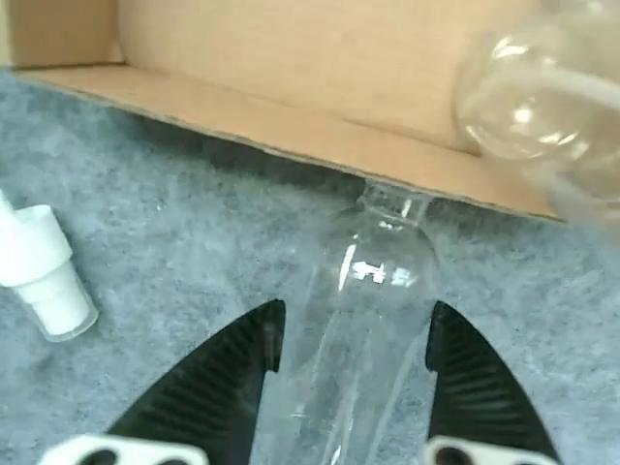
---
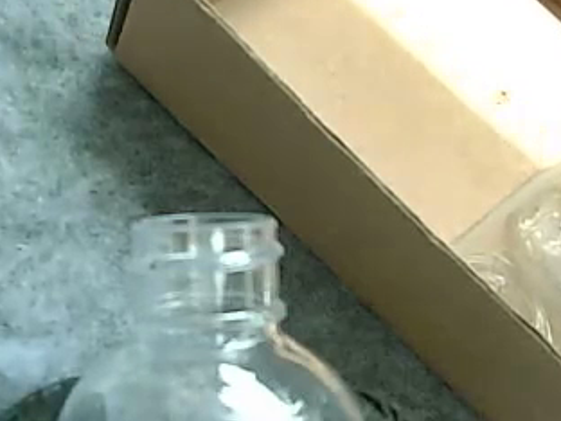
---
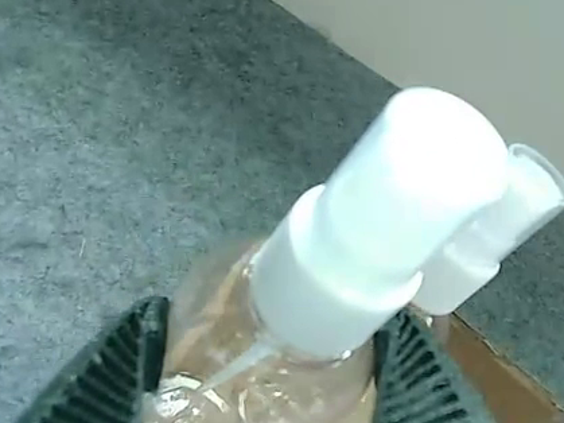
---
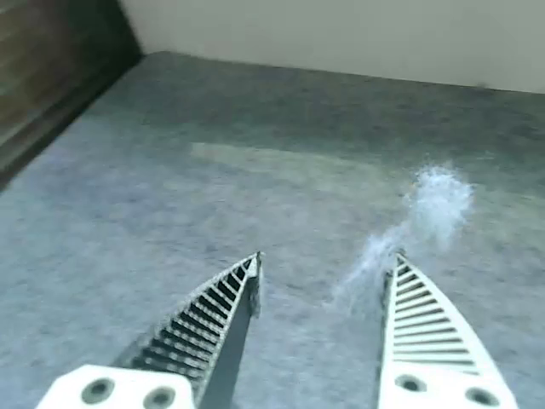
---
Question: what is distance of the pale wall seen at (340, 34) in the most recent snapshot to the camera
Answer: approx. 0.443 m

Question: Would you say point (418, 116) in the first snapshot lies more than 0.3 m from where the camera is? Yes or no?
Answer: no

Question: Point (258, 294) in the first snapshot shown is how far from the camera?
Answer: approx. 0.154 m

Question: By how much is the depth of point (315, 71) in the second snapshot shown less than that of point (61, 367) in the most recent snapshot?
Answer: 0.061 m

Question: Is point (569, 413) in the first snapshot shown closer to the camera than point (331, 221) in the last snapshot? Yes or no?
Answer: yes

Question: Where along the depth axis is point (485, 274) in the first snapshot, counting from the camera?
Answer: approx. 0.149 m

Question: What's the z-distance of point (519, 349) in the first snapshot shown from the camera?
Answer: approx. 0.161 m

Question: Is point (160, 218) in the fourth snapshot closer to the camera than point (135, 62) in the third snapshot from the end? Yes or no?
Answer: no

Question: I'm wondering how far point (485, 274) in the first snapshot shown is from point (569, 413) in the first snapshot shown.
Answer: approx. 0.075 m

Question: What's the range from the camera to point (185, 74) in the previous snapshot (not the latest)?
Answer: approx. 0.314 m

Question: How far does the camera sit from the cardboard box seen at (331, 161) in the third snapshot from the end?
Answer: approx. 0.177 m

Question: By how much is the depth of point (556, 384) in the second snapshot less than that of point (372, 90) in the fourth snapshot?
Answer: 0.268 m

